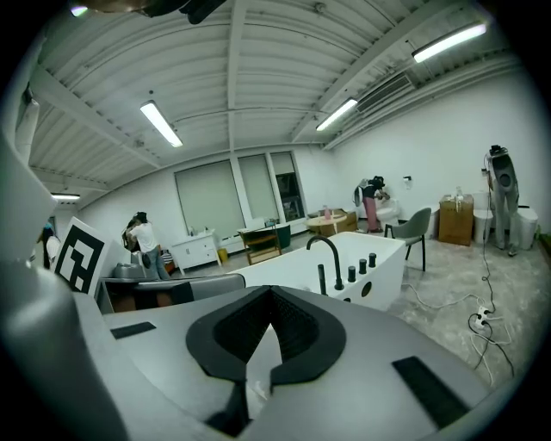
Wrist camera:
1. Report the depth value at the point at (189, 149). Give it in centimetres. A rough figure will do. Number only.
250
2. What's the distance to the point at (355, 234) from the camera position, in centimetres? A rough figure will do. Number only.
126
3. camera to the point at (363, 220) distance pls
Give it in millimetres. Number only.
3276
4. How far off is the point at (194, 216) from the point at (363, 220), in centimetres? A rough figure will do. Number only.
453
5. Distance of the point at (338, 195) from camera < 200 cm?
no
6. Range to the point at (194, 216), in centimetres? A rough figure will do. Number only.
296
